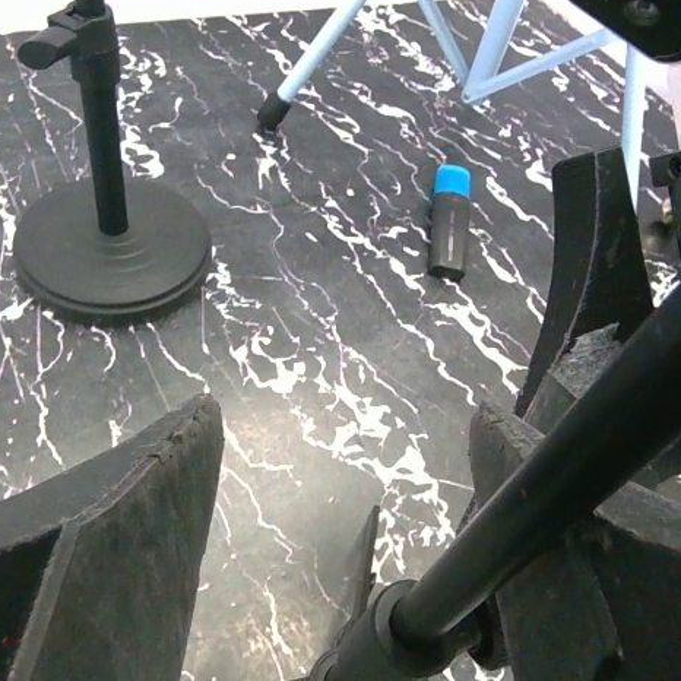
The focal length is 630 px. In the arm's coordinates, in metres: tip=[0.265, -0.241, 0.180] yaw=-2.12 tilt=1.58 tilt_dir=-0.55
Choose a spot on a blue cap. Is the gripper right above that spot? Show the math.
Blue cap: at (452, 180)
Spot straight below the gripper: (265, 618)
Offset right in the picture ≈ 0.108 m
Offset up in the picture ≈ 0.308 m
Picture right, in the arm's axes = (cos(yaw), sin(yaw)) = (cos(-2.12), sin(-2.12)) = (-0.522, -0.853)
Picture up, in the arm's axes = (-sin(yaw), cos(yaw)) = (0.853, -0.522)
Move = offset right * picture right + offset up * picture up = 0.108 * (-0.522, -0.853) + 0.308 * (0.853, -0.522) = (0.206, -0.253) m
New position = tip + move = (0.265, -0.241) + (0.206, -0.253) = (0.471, -0.494) m
Length of the move = sqrt(0.206^2 + (-0.253)^2) = 0.326 m
Lined up (within 0.02 m)? 0.326 >= 0.02, so no
